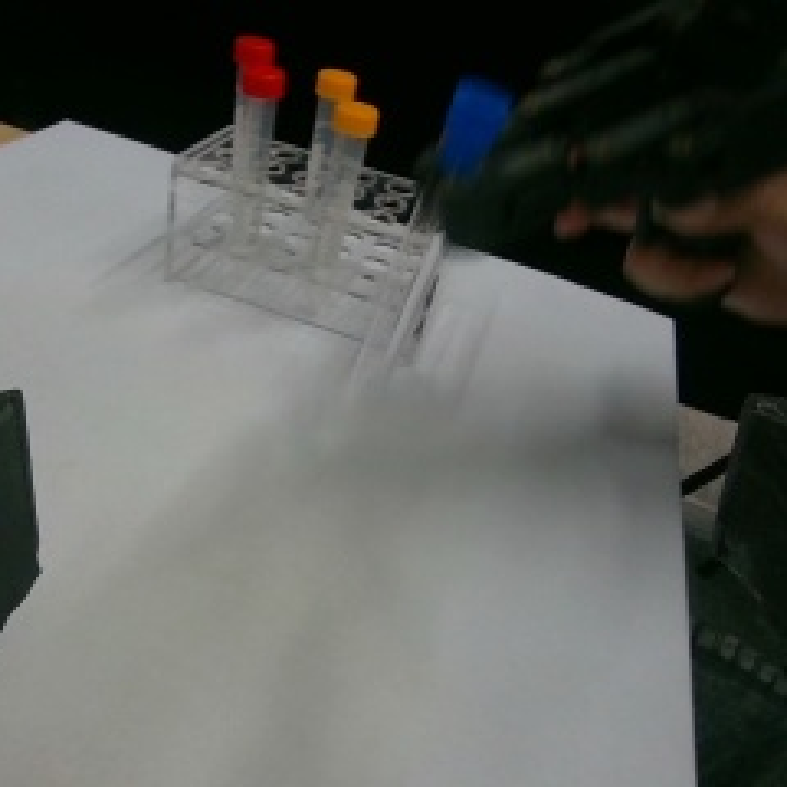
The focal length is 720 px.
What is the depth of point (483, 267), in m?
0.508
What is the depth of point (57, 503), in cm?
27.8
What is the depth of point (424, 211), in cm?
22.7
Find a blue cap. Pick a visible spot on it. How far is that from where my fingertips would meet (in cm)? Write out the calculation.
Where the fingertips would meet: at (368, 442), depth ≈ 11.4 cm
Blue cap: at (480, 109), depth ≈ 20.0 cm
Forward = object depth - fingertip depth = 20.0 - 11.4 = 8.6 cm
Right of the fingertips ≈ 3.9 cm
Down from the fingertips ≈ -8.8 cm
Straight-line distance = sqrt(forward^2 + right^2 + down^2) = sqrt(8.6^2 + 3.9^2 + (-8.8)^2) = 12.9 cm
